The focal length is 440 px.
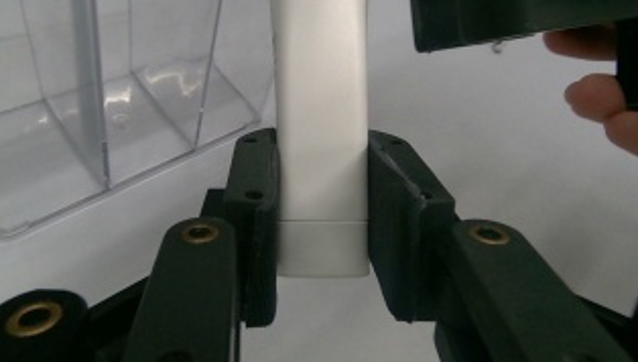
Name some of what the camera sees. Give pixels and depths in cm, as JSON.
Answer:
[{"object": "white tube", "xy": [320, 104], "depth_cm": 8.9}]

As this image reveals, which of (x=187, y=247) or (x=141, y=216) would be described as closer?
(x=187, y=247)

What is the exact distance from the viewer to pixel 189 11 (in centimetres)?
13.0

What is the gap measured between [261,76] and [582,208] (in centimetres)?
19.8

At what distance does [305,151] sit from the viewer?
0.090 metres

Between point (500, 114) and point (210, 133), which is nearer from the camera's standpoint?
point (210, 133)

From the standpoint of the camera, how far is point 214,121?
188 millimetres

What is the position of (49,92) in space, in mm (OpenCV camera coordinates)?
(-75, -25, 117)

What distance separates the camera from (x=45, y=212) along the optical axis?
0.520 feet

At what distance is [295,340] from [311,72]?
0.359 ft

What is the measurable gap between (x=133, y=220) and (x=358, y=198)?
0.369 feet

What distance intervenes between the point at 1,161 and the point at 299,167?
0.099 metres

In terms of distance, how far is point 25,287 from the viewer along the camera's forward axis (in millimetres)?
143

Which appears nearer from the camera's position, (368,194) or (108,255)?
(368,194)

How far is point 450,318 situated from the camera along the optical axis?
0.240ft

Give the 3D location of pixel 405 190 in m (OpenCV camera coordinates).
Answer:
(0.015, 0.002, 0.079)

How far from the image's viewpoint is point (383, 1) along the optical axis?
333mm

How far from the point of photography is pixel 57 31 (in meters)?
0.105
